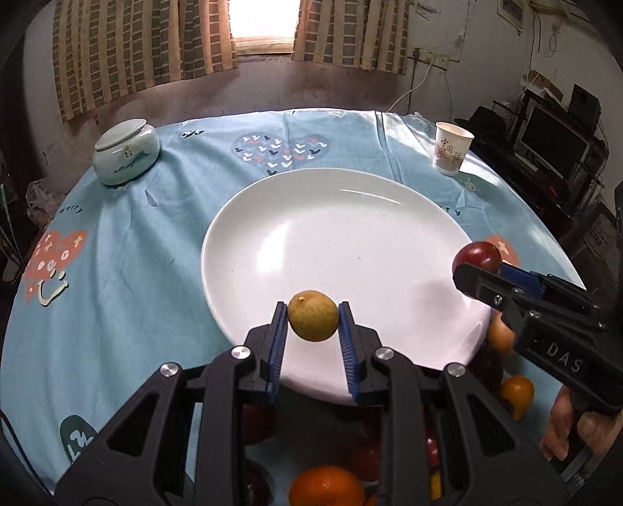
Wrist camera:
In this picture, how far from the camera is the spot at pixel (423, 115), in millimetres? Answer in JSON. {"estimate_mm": 975}
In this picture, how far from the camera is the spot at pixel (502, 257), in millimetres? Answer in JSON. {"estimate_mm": 239}
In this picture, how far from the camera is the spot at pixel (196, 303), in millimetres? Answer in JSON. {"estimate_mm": 185}
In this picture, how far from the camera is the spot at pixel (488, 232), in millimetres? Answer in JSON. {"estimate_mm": 266}
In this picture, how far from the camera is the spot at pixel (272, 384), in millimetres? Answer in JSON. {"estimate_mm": 70}
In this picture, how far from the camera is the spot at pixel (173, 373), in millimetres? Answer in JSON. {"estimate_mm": 61}
